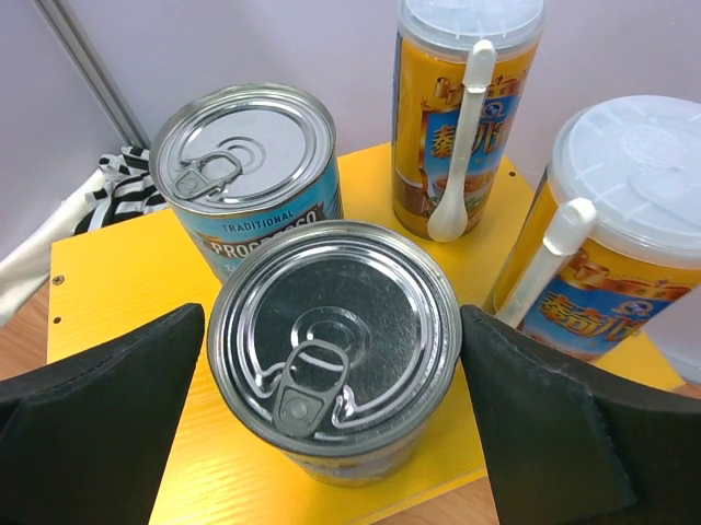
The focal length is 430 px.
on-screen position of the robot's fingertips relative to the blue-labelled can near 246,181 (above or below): Below.
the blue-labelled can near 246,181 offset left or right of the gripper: Left 37 millimetres.
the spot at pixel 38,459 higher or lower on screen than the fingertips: Lower.
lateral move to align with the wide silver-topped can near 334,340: Right 2 millimetres.
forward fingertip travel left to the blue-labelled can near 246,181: 64 millimetres.
